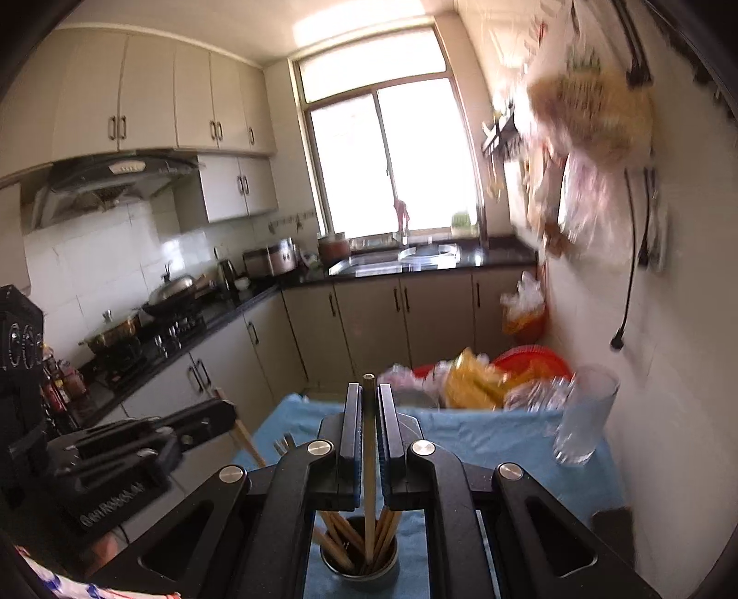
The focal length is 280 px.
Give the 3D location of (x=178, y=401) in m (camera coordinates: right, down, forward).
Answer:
(-0.751, 0.336, 0.930)

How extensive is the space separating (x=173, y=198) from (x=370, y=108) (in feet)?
4.852

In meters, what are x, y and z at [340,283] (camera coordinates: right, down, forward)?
(-0.128, -0.189, 1.526)

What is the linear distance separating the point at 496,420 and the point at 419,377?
1.594 feet

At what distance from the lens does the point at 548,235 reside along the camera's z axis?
0.779m

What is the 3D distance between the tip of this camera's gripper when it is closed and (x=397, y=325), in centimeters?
141.5

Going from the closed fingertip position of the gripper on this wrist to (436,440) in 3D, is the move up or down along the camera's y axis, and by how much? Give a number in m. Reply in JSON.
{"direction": "down", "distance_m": 0.185}

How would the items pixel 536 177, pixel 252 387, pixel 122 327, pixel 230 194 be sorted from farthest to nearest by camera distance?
pixel 230 194, pixel 252 387, pixel 122 327, pixel 536 177

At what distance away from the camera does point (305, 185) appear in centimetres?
190.1

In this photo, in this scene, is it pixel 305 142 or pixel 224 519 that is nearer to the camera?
pixel 224 519

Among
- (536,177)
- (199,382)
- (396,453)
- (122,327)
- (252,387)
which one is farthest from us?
(252,387)

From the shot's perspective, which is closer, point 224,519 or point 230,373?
point 224,519

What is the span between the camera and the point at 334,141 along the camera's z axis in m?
1.807

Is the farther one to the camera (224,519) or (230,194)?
(230,194)

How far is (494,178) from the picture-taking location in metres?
1.403

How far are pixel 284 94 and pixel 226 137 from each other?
70.9 cm

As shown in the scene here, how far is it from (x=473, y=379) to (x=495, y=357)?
73.8 cm

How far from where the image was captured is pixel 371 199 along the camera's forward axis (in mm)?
1922

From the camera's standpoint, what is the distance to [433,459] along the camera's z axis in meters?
0.074

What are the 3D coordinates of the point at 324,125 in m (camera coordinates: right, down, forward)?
(-0.300, -1.460, 1.766)

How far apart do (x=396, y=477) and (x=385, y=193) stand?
203.3 centimetres

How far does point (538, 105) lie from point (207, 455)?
156.3 centimetres

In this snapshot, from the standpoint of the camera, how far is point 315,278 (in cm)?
159.5

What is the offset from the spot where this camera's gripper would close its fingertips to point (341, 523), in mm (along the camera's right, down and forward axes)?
(-26, 186, 118)

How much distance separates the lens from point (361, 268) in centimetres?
158.1

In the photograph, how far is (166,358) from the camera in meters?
0.913

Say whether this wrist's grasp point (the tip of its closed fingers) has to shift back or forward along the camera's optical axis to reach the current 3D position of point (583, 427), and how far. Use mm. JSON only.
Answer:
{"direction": "forward", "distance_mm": 181}
